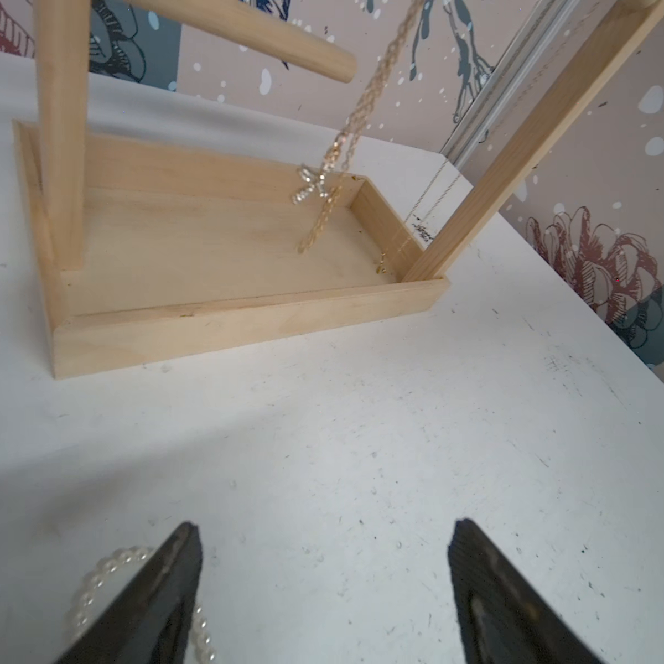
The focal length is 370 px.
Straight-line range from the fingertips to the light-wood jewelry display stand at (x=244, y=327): six inches.
